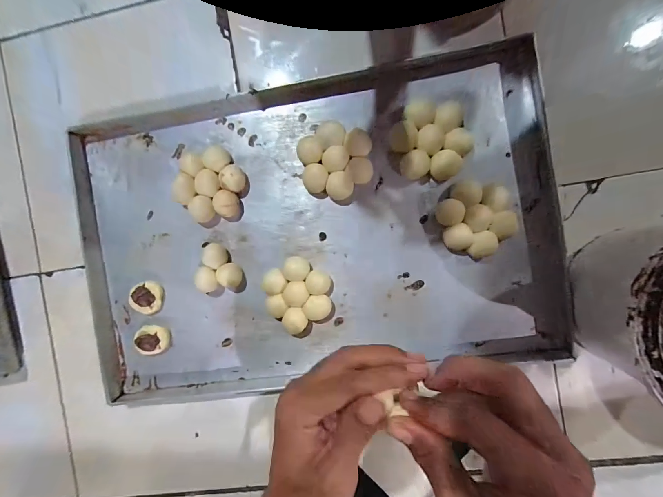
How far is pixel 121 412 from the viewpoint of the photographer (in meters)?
0.556

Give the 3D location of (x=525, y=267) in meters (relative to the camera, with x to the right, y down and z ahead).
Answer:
(0.277, 0.026, 0.435)

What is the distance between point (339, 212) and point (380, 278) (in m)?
0.118

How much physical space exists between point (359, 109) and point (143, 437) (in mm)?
695

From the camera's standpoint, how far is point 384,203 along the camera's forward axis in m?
0.462

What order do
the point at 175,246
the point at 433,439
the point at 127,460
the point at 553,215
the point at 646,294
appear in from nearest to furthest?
1. the point at 433,439
2. the point at 646,294
3. the point at 553,215
4. the point at 175,246
5. the point at 127,460

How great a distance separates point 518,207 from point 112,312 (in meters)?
0.652

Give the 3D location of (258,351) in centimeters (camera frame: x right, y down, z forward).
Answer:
(-11.6, 16.4, 48.5)

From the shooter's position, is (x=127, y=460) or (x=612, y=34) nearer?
(x=612, y=34)

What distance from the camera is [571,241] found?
1.862ft

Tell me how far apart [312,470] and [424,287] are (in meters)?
0.317

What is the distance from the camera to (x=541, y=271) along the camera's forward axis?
17.15 inches

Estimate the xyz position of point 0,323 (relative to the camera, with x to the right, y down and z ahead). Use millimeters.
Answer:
(-569, 129, 525)

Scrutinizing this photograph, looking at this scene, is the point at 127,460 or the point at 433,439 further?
the point at 127,460

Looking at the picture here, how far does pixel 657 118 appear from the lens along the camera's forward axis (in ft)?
1.629

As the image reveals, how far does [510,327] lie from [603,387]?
0.149m

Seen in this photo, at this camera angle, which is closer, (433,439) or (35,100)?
(433,439)

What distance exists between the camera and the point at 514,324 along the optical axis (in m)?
0.448

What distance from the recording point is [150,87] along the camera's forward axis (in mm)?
636

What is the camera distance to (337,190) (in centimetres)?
45.4

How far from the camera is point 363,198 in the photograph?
0.461 meters

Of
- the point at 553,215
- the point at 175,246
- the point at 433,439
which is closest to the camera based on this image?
the point at 433,439

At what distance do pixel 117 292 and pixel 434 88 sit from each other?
59.7 centimetres
